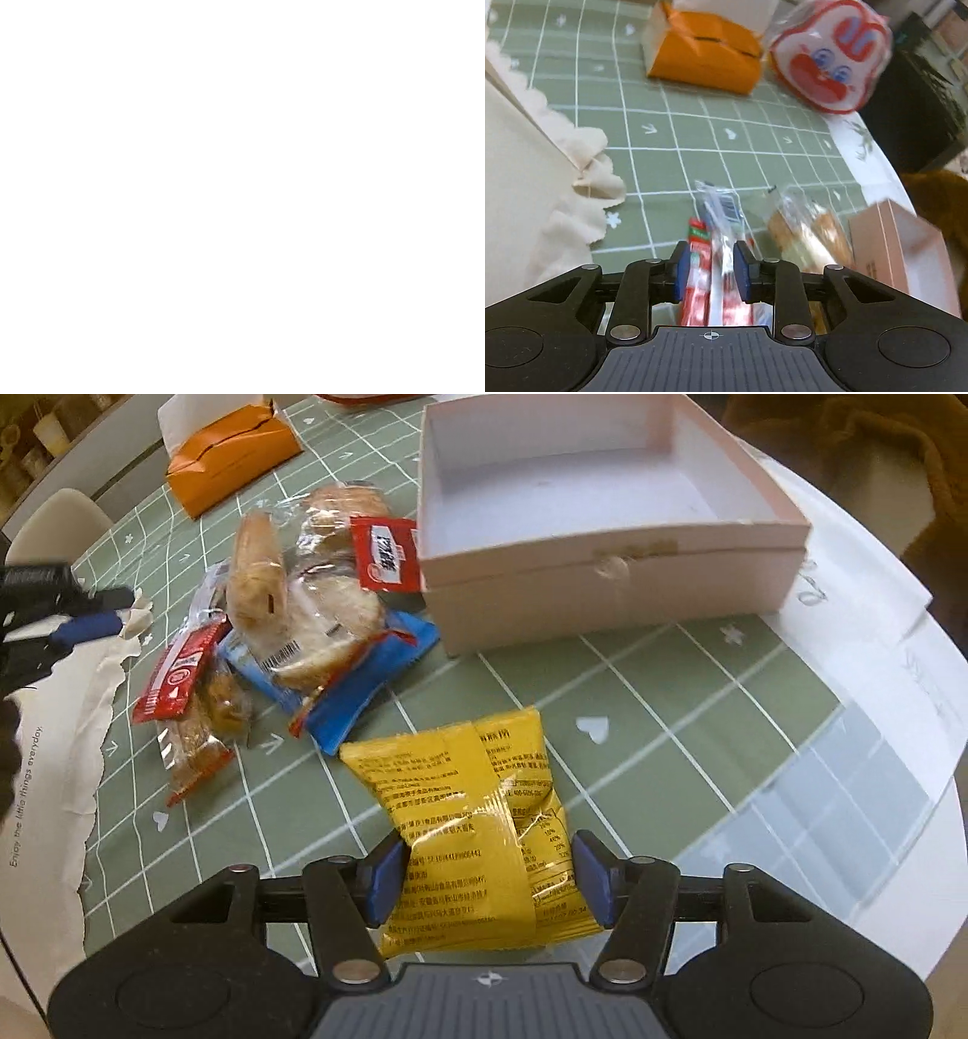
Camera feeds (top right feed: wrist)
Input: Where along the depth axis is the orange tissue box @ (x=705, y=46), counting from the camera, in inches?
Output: Maybe 12.3in.
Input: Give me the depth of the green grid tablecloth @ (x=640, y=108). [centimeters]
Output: Maybe 29.2cm.
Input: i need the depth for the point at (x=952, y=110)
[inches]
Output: Depth: 59.8in.
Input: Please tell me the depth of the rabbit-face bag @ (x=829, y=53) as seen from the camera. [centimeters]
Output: Its depth is about 41.1cm.
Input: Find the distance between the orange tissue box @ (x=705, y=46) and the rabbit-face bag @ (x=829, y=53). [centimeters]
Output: The distance is about 22.6cm.
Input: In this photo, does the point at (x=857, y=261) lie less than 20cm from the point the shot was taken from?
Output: no
